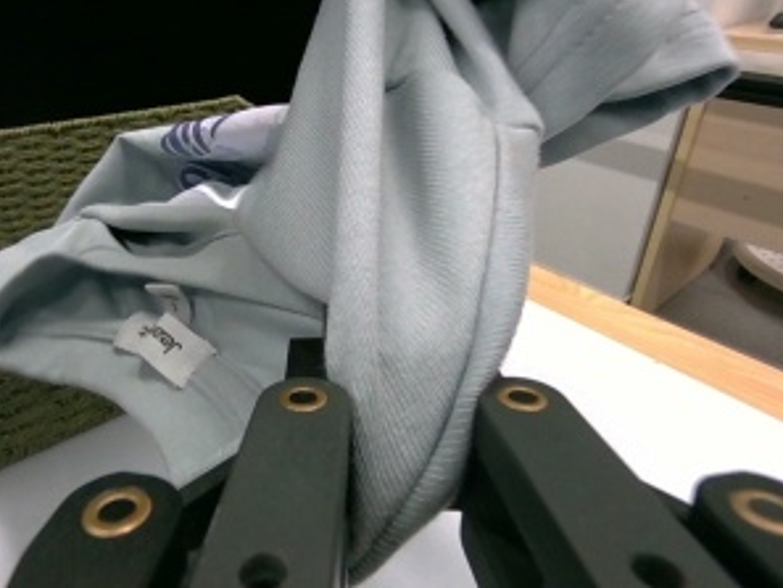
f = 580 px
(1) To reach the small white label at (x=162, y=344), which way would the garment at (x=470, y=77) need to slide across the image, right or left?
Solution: left
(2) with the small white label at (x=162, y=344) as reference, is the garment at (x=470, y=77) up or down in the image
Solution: up
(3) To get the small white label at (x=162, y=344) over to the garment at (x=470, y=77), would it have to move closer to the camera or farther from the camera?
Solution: closer
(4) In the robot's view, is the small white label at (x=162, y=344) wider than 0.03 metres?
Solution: No
